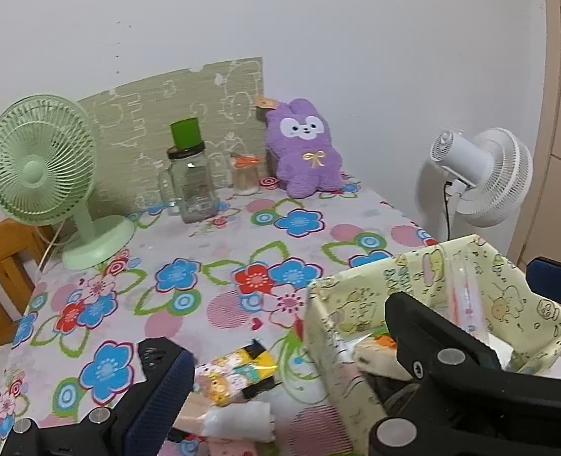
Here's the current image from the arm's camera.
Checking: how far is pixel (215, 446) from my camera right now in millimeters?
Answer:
Around 211 millimetres
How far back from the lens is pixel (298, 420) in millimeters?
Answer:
Around 237 millimetres
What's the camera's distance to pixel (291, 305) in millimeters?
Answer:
Around 364 millimetres
